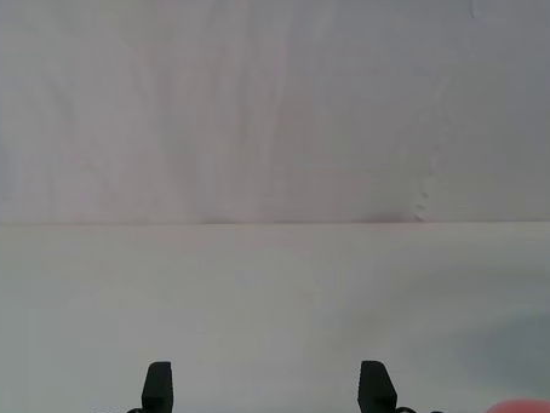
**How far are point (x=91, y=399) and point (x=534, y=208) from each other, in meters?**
I get 0.594 meters.

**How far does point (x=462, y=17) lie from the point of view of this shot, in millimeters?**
Around 533 millimeters.

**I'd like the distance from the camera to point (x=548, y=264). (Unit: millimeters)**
It's roughly 566 millimeters from the lens.

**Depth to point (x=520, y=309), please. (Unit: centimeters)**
Looks like 47.7 centimeters.

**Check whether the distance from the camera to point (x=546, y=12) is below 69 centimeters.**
yes

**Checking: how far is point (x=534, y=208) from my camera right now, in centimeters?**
Around 66.1 centimeters.

